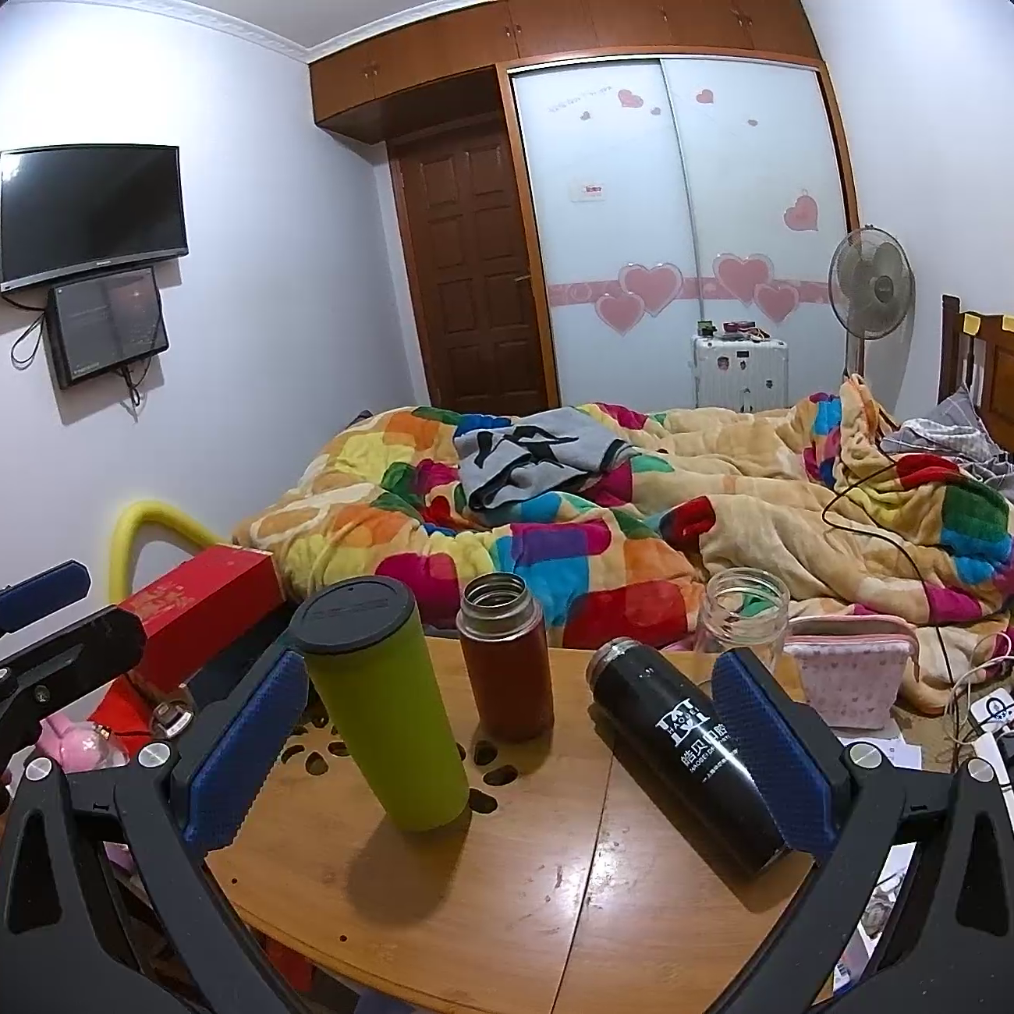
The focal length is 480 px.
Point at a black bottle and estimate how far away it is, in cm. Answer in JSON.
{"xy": [653, 706], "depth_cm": 29.3}
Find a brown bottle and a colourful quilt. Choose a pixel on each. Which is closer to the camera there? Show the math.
Brown bottle: pixel (501, 618), depth ≈ 30.3 cm
Colourful quilt: pixel (795, 494), depth ≈ 73.2 cm
Depths: 30.3 < 73.2
Closer to the camera: brown bottle
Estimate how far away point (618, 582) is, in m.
0.615
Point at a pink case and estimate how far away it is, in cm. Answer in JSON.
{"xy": [852, 660], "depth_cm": 41.9}
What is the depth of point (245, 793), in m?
0.077
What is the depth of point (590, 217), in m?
1.835
